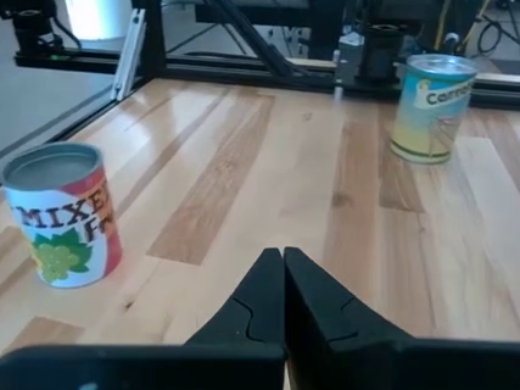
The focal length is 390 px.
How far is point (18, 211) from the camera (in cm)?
24.3
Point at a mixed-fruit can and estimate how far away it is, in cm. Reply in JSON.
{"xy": [63, 212], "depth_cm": 24.4}
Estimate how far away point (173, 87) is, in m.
0.634
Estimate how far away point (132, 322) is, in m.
0.256
